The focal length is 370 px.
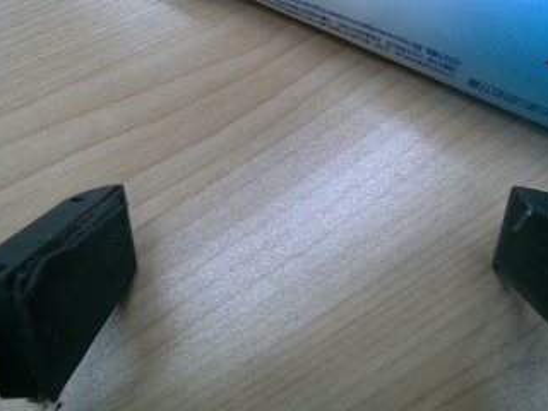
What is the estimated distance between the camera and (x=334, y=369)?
0.089 meters

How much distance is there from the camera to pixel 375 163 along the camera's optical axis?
110mm

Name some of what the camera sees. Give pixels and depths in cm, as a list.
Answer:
- tube (530, 59): 9.4 cm

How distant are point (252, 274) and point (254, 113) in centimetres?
5.1

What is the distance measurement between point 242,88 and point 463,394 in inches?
4.17

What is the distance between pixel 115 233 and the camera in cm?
7.9

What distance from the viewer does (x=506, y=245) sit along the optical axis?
8.1 cm

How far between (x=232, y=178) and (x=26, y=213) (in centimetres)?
5.7

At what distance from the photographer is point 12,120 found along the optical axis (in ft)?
0.385

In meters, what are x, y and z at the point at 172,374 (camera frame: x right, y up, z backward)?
(-0.024, -0.040, -0.090)

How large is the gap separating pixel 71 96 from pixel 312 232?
88 mm

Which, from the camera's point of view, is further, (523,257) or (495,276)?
(495,276)

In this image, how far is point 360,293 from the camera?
96 mm

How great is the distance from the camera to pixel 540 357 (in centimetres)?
8.9

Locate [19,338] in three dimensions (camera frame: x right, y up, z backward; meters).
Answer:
(-0.037, -0.019, -0.055)

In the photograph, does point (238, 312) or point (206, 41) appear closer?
point (238, 312)

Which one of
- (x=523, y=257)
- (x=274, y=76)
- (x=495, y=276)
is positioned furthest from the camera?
(x=274, y=76)

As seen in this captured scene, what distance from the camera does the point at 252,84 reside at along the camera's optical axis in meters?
0.121
